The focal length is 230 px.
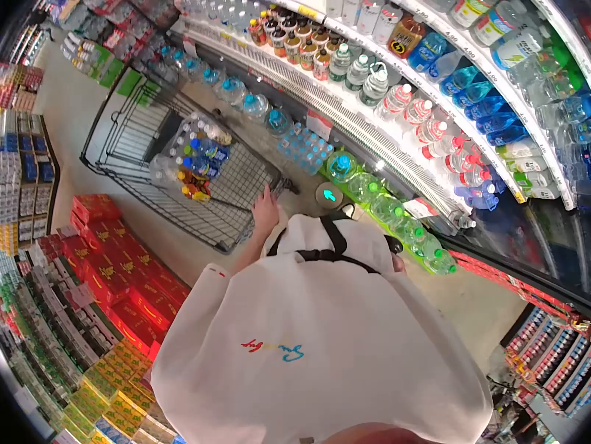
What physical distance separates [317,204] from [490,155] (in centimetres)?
107.4

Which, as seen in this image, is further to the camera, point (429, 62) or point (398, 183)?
point (398, 183)

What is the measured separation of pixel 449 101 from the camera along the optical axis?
1.933 ft

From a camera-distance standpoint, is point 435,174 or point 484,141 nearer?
point 484,141

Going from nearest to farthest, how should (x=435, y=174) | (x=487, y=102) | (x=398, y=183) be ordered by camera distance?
1. (x=487, y=102)
2. (x=435, y=174)
3. (x=398, y=183)

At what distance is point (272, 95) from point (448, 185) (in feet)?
3.72

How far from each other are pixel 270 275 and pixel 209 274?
4.49 inches

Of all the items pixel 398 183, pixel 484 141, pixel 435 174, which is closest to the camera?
pixel 484 141

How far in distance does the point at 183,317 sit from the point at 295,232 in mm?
371

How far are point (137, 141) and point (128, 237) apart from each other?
1.16 meters

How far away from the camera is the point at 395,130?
97.8 centimetres

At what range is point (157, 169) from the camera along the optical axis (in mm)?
835

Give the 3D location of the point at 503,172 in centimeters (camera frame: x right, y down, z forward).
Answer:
(84.9, -18.9, 62.0)

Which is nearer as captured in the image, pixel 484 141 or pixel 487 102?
pixel 487 102

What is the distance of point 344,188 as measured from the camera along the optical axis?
1377 millimetres

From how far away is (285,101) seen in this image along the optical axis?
118.8 cm

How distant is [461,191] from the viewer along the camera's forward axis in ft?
3.12

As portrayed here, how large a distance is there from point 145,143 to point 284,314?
94.6 centimetres

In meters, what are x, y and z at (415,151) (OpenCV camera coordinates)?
(0.598, -0.346, 0.979)

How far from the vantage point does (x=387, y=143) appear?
104.1cm

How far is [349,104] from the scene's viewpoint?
99.2cm

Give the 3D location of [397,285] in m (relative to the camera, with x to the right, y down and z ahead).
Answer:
(0.184, 0.118, 0.371)

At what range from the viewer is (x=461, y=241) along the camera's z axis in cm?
107.1
